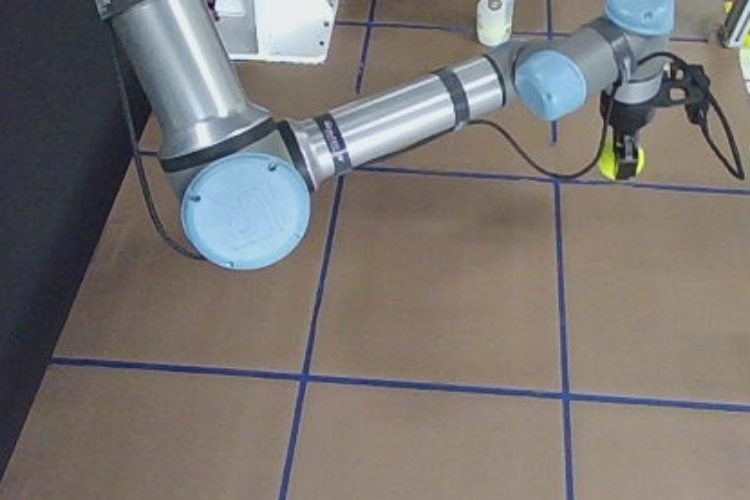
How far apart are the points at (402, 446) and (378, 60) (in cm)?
79.4
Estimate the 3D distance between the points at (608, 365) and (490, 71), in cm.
50.3
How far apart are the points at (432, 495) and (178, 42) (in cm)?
68.8
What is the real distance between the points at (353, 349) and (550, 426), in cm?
32.1
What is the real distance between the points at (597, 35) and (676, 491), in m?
0.640
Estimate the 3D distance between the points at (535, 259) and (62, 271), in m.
0.857
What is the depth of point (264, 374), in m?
1.025
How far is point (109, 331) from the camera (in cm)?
106.4
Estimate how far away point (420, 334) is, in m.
1.061
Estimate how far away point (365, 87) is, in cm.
137.5
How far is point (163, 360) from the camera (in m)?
1.039
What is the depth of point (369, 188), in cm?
122.8
